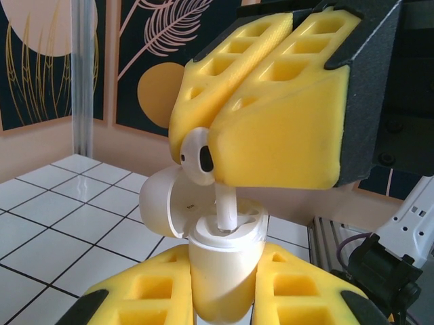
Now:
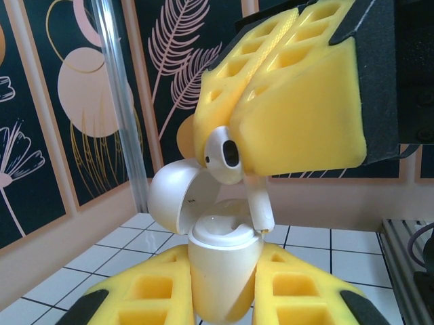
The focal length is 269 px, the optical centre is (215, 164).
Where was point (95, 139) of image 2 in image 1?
[39, 55]
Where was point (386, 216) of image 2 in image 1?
[318, 214]
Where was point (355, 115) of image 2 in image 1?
moved
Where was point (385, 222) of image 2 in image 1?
[316, 219]
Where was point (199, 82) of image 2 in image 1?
[180, 30]
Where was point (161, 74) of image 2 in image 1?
[137, 4]
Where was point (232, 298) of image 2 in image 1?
moved
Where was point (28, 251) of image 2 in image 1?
out of view
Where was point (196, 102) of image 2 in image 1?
[170, 51]
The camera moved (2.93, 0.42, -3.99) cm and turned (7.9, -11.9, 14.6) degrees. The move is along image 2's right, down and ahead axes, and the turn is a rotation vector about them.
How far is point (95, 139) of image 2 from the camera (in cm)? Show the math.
Same point in image 1: (39, 55)
Lens distortion: small
Without the rotation = (39, 55) rotated by (-7.9, 11.9, -14.6) degrees = (100, 139)
Parallax in x = 100 - 95 = 5 px, too small to triangulate
Depth by eye ≈ 76.9 cm
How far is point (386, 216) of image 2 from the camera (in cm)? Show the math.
Same point in image 1: (318, 214)
Lens distortion: small
Without the rotation = (318, 214) rotated by (-7.9, 11.9, -14.6) degrees = (409, 222)
Parallax in x = 409 - 386 = 23 px
Pixels from centre = 409 - 215 = 194 px
Depth = (focal length × move right - pixels from centre × move ahead) / parallax = (269 × 2.93 - 194 × (-3.99)) / 23 = (788.17 - (-774.06)) / 23 = 1562.23 / 23 = 67.9 cm
